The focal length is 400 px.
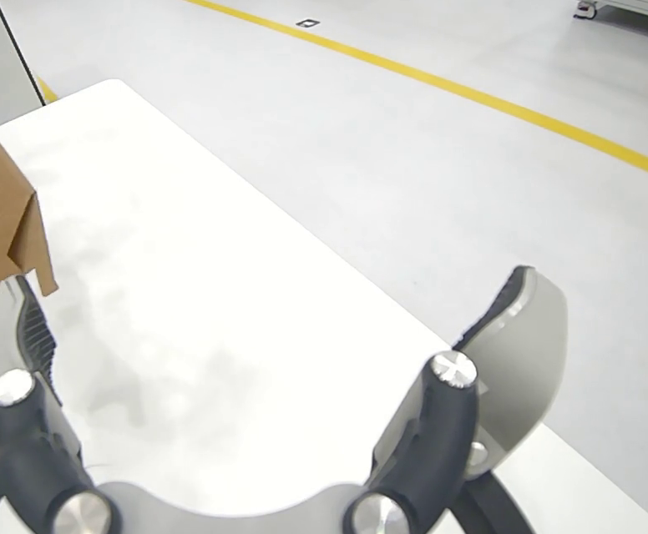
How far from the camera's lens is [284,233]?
458 millimetres

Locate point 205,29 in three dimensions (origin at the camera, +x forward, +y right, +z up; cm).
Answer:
(232.4, -73.7, 150.7)

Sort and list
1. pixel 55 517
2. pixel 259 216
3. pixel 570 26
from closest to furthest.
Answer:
pixel 55 517, pixel 259 216, pixel 570 26

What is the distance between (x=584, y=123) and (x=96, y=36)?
2788 millimetres

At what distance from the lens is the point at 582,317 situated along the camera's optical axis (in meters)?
1.143

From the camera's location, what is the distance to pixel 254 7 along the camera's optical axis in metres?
2.512

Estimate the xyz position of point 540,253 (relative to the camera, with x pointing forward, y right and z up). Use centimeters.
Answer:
(128.1, 64.3, 4.6)

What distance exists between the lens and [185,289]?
1.342 ft

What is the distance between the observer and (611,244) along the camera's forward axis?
1.307 metres

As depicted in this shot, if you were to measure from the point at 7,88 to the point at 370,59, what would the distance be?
1683 millimetres

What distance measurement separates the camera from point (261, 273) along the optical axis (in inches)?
16.62

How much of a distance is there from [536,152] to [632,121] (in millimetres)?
516

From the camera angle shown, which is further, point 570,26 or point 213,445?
point 570,26

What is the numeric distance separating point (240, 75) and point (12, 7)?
7.188 ft

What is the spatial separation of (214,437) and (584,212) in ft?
4.791

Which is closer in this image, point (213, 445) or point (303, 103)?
point (213, 445)

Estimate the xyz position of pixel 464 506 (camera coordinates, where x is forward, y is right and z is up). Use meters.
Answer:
(0.087, 0.029, -0.049)

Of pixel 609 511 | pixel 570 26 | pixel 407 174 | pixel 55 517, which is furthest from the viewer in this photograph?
pixel 570 26

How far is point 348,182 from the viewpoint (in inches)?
58.11

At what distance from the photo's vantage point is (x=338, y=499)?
65mm

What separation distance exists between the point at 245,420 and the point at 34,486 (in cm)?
28.4

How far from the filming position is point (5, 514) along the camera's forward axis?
274 millimetres

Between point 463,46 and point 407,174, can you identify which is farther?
point 463,46
